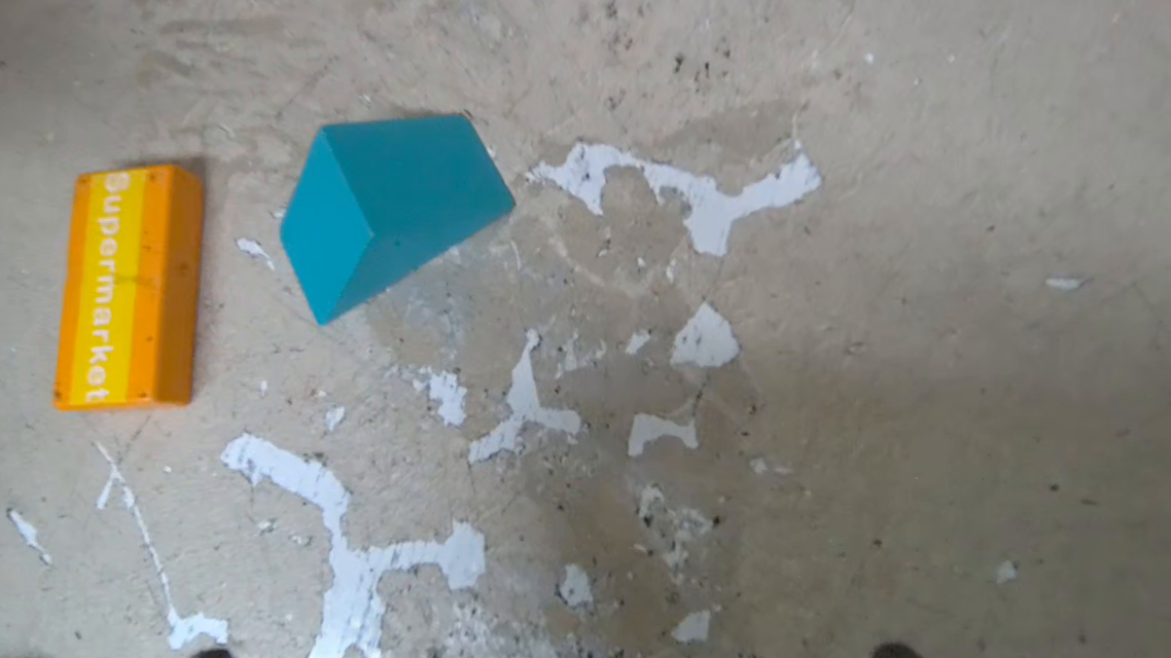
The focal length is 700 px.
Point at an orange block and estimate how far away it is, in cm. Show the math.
Location: (131, 286)
Edges: (121, 407), (139, 168)
Apparent span = sqrt((139 - 121)**2 + (407 - 168)**2) = 240 px
True span ~ 5.7 cm
Depth = focal length * true span / apparent span = 700 * 5.7 / 240 = 16.6 cm
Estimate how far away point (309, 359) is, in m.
0.178
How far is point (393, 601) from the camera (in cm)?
16.2
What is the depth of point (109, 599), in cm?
17.3
